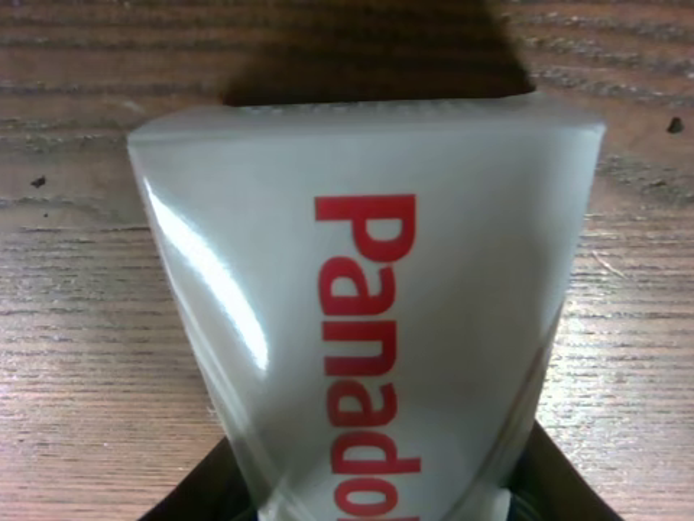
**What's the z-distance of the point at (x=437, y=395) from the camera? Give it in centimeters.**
6.4

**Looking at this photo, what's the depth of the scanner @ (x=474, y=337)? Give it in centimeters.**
not found

